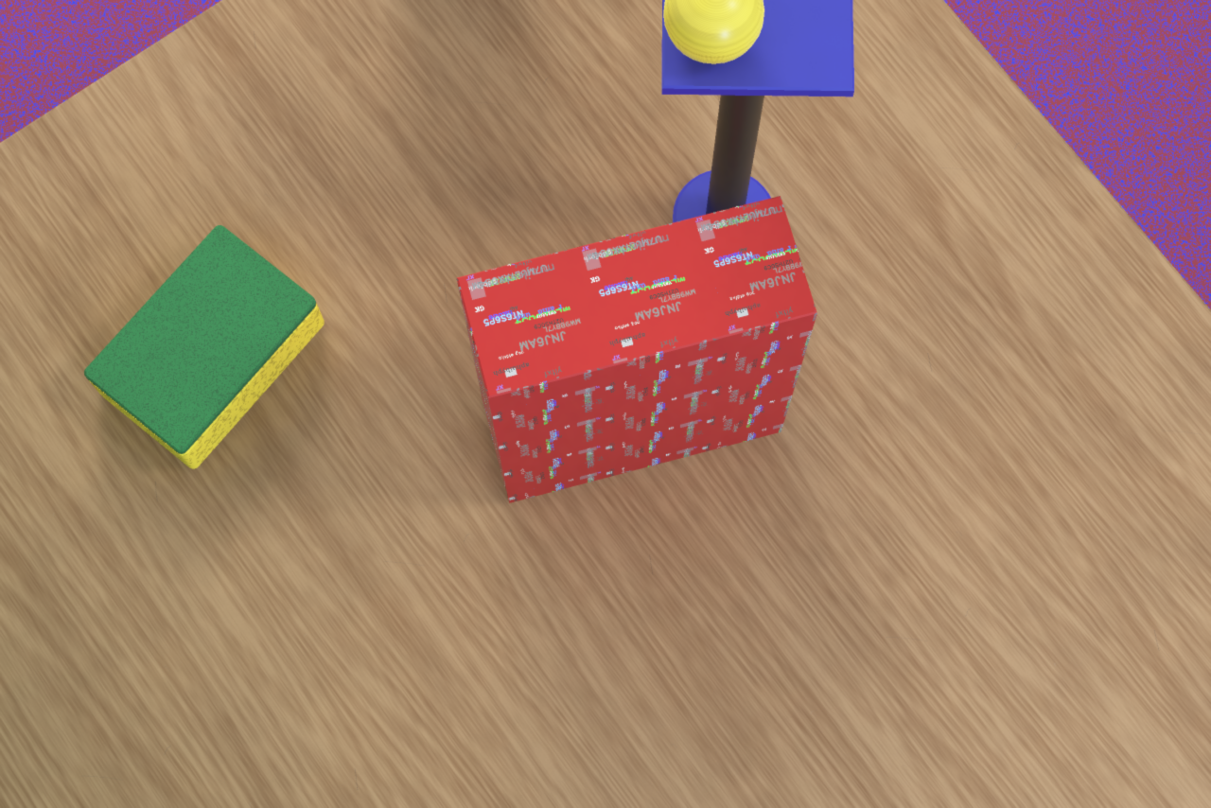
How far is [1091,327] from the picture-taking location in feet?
3.774

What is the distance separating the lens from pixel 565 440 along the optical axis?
102.9 cm

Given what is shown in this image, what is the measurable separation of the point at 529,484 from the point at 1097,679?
1.051ft

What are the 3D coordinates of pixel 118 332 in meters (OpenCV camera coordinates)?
(-0.263, -0.039, 1.110)

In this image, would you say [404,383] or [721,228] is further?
[404,383]

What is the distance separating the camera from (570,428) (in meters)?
1.009

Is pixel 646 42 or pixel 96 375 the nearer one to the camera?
pixel 96 375

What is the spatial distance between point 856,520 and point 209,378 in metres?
0.358

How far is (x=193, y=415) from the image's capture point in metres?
1.096

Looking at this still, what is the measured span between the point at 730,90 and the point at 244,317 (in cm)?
34.5

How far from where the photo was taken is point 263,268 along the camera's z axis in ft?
3.672

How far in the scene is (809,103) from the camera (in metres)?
1.188

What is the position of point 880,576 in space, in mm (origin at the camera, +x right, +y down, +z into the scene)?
(149, 93, 1111)

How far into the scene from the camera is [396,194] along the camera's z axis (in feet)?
3.848

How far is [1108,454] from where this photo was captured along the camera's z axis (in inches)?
44.49

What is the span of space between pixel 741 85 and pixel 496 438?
21.6cm

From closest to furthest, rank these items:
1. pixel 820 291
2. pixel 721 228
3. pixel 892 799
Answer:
pixel 721 228 < pixel 892 799 < pixel 820 291

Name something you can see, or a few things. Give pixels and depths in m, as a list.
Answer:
- box (640, 346): 0.930 m
